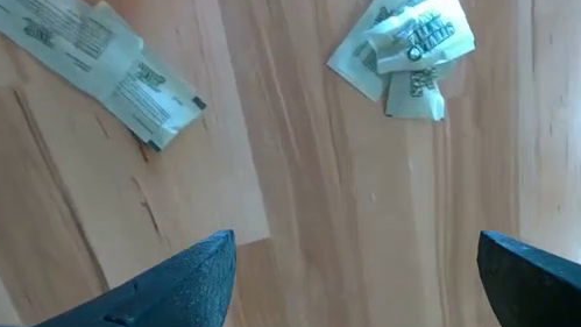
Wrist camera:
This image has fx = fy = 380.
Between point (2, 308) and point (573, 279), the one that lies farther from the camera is point (2, 308).
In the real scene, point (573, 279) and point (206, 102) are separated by 16.8 cm, point to point.
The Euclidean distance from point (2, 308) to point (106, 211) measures 7.0 cm.
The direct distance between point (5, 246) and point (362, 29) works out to 20.6 cm.
